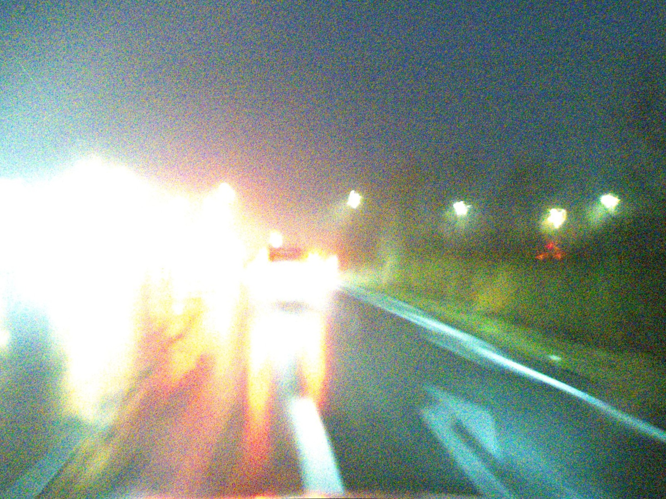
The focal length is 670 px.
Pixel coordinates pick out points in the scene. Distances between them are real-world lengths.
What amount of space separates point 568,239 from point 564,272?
2.51 ft

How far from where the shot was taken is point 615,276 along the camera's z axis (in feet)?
47.4

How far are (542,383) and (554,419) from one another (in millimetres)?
2095

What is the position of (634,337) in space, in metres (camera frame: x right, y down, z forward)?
(5.61, 1.57, 12.53)

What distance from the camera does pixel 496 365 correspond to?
8.74 metres

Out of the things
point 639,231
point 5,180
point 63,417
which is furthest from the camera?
point 5,180

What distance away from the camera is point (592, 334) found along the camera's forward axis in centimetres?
1391

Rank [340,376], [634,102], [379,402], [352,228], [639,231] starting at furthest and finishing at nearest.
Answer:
[352,228], [639,231], [634,102], [340,376], [379,402]

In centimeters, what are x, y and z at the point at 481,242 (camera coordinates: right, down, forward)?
(499, -24, 2261)

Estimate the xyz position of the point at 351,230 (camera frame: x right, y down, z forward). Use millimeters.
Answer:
(1167, -1100, 41955)

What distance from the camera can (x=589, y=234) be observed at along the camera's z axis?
16.0 meters

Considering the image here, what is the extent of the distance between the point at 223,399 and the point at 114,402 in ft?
3.45

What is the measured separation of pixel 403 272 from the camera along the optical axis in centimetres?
2926

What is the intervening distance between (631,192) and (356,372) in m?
8.96

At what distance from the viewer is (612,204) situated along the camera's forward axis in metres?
15.2

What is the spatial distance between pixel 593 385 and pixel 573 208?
10091 millimetres

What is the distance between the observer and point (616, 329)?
46.2 feet

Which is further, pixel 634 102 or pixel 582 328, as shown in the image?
pixel 582 328

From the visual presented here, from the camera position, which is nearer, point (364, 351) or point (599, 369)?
point (599, 369)

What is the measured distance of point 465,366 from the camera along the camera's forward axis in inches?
342

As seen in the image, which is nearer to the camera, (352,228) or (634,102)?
(634,102)

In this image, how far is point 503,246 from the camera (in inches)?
799

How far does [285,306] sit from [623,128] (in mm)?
8140
